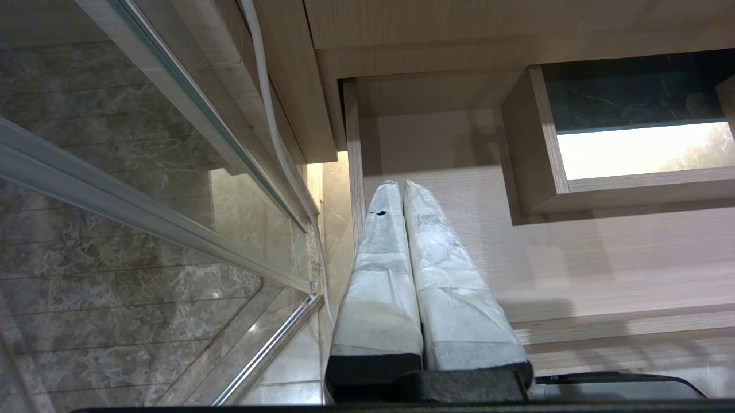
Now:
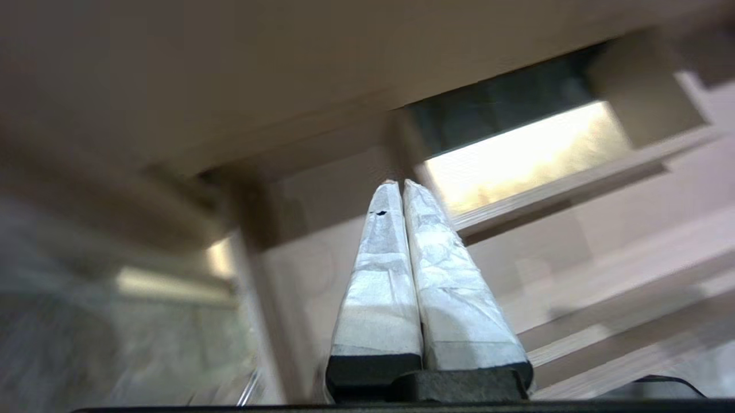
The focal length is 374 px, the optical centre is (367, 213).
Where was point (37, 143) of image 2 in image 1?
out of view
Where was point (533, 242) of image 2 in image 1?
[622, 234]
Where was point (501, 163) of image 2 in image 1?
[603, 156]
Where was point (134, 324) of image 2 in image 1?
[256, 199]
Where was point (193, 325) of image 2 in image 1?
[282, 228]
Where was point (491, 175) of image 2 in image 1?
[591, 164]
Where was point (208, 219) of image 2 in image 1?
[324, 131]
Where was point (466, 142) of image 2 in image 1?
[572, 128]
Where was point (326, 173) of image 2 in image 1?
[436, 121]
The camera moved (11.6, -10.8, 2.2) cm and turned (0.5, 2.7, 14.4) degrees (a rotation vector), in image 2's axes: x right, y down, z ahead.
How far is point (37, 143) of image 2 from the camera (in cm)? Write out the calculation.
Match in image 1: out of view, so can't triangulate
Depth by eye ≈ 28.5 cm
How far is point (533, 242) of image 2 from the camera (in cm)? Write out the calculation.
Match in image 1: (622, 234)
Lens distortion: small
With the camera's turn undone = (622, 234) rotated by (-0.5, -2.7, -14.4) degrees = (595, 177)
Disparity in y = 177 − 242 = -65 px
Pixels from centre = 177 − 213 = -36 px
Depth = (focal length × move down − pixels from centre × move ahead) ÷ disparity = (374 × (-10.8) − (-36) × 2.2) ÷ (-65) = (-4039.2 − (-79.2)) ÷ (-65) = -3960 ÷ (-65) = 60.9 cm
